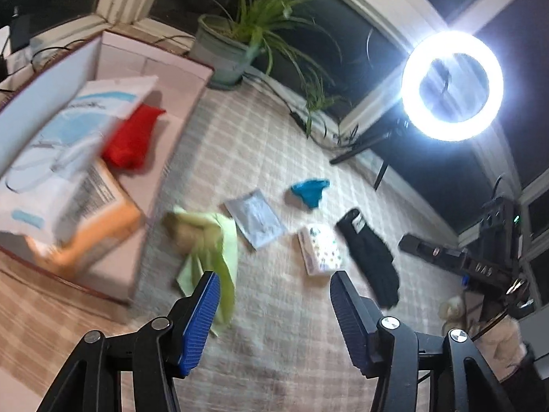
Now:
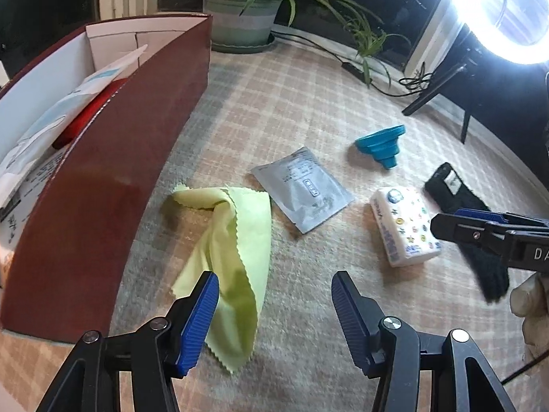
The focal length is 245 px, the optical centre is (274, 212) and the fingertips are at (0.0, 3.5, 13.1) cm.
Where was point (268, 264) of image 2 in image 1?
[236, 267]
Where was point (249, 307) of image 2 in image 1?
[229, 293]
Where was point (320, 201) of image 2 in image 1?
[266, 228]
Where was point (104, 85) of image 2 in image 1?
[128, 111]
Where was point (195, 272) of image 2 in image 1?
[192, 270]
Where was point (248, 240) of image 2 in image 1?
[228, 252]
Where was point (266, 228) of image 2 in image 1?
[235, 244]
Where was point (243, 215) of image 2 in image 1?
[226, 235]
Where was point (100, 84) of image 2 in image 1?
[124, 109]
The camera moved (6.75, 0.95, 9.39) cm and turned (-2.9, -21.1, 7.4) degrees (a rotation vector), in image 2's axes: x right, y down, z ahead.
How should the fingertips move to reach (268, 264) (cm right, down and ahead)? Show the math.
Same point in image 1: (236, 267)
Lens distortion: small
With the camera's turn undone = (236, 267) rotated by (2.9, 21.1, -7.4) degrees = (334, 253)
Shift in x = 334 - 268 = 66 px
Pixels from centre = 334 - 274 = 60 px
Depth = (focal length × move right - pixels from centre × move ahead) / shift = (245 × 6.75 - 60 × 9.39) / 66 = (1653.75 - 563.4) / 66 = 1090.35 / 66 = 16.5 cm
Right of the camera = (x - centre x) × depth / focal length = (268 - 274) × 16.5 / 245 = -0.4 cm
Down from the camera = (y - centre y) × depth / focal length = (264 - 212) × 16.5 / 245 = 3.5 cm
Offset = (right, down, depth) - fingertips = (-0.4, 3.5, 16.5) - (0.0, 3.5, 13.1) = (-0.4, 0.0, 3.4) cm
Between the fingers? no
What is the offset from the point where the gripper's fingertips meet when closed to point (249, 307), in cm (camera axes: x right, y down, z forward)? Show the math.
Same point in image 1: (229, 293)
Lens distortion: small
With the camera's turn undone = (229, 293) rotated by (2.9, 21.1, -7.4) degrees = (330, 279)
Shift in x = 330 - 249 = 81 px
Pixels from centre = 330 - 274 = 56 px
Depth = (focal length × move right - pixels from centre × move ahead) / shift = (245 × 6.75 - 56 × 9.39) / 81 = (1653.75 - 525.84) / 81 = 1127.91 / 81 = 13.9 cm
Right of the camera ≈ -1.5 cm
Down from the camera ≈ 5.6 cm
Offset = (right, down, depth) - fingertips = (-1.5, 5.6, 13.9) - (0.0, 3.5, 13.1) = (-1.5, 2.1, 0.8) cm
Between the fingers? no
